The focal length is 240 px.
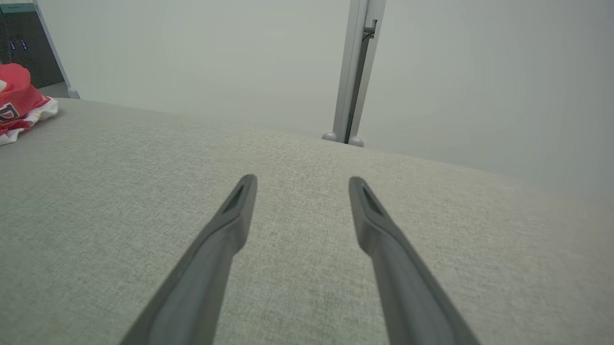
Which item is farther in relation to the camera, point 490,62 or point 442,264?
point 490,62

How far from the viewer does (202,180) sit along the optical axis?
0.690 ft

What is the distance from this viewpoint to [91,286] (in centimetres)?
12.6

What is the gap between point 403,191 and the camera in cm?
22.5

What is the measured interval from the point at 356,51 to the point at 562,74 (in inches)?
15.14

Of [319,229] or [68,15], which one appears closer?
[319,229]

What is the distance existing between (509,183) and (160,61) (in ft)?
2.692

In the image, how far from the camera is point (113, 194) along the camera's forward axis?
0.617 feet

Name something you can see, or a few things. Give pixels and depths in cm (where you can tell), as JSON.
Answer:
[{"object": "garment", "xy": [19, 102]}, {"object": "grey post", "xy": [357, 72], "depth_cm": 53.4}]

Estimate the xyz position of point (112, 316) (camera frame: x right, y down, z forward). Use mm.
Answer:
(-99, 76, 115)

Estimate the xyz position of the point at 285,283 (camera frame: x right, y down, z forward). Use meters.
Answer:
(-0.012, 0.067, 0.137)

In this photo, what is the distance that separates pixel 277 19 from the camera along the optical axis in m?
0.512

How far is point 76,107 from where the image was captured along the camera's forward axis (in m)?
0.371

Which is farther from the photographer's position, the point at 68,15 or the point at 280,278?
the point at 68,15

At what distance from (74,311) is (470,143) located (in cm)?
64.8

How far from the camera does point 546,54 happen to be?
0.398 m

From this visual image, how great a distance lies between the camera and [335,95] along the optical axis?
0.561 m

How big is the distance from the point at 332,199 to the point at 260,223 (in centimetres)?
6.5
